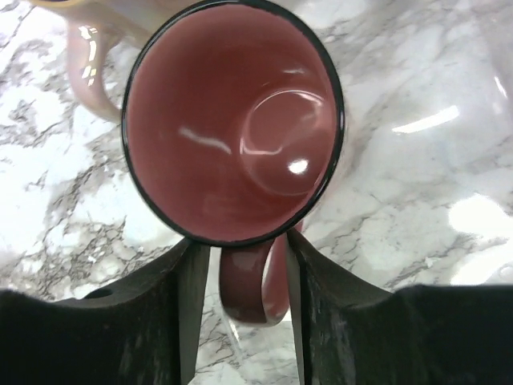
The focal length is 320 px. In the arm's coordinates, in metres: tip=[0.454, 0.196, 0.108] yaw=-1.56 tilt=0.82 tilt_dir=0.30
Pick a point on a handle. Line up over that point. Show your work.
Handle: at (90, 43)
Going straight down, the gripper lands at: (246, 235)
Offset right in the image ≈ -0.067 m
Offset up in the image ≈ 0.090 m
Image right, in the arm's axes = (cos(yaw), sin(yaw)) = (cos(-1.56), sin(-1.56)) = (0.011, -1.000)
Image up, in the arm's axes = (-sin(yaw), cos(yaw)) = (1.000, 0.011)
Move = offset right · image right + offset up · image up = -0.067 · (0.011, -1.000) + 0.090 · (1.000, 0.011) = (0.089, 0.068) m
Target = tip + move = (0.454, 0.196) + (0.089, 0.068) = (0.543, 0.264) m
Length of the move = √(0.089² + 0.068²) = 0.112 m
Lined up already (within 0.02 m)? 0.112 ≥ 0.02, so no
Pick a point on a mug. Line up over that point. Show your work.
Mug: at (234, 130)
Going straight down, the gripper lands at: (246, 235)
Offset right in the image ≈ -0.009 m
Offset up in the image ≈ 0.050 m
Image right, in the arm's axes = (cos(yaw), sin(yaw)) = (cos(-1.56), sin(-1.56)) = (0.011, -1.000)
Image up, in the arm's axes = (-sin(yaw), cos(yaw)) = (1.000, 0.011)
Move = offset right · image right + offset up · image up = -0.009 · (0.011, -1.000) + 0.050 · (1.000, 0.011) = (0.050, 0.010) m
Target = tip + move = (0.454, 0.196) + (0.050, 0.010) = (0.504, 0.206) m
Length of the move = √(0.050² + 0.010²) = 0.051 m
Lined up already (within 0.02 m)? 0.051 ≥ 0.02, so no
